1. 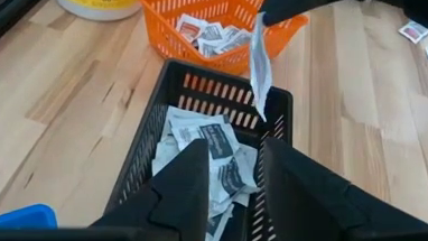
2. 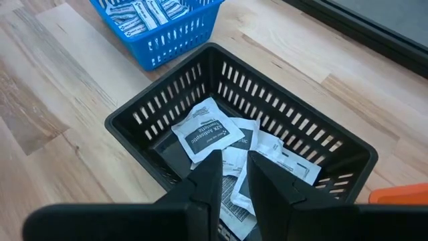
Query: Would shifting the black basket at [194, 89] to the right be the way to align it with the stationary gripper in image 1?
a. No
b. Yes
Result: b
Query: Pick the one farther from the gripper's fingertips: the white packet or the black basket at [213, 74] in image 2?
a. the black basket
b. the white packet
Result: a
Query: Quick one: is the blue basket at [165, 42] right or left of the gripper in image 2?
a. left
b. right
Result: a
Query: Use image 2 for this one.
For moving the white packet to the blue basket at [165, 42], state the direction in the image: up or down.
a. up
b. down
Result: a
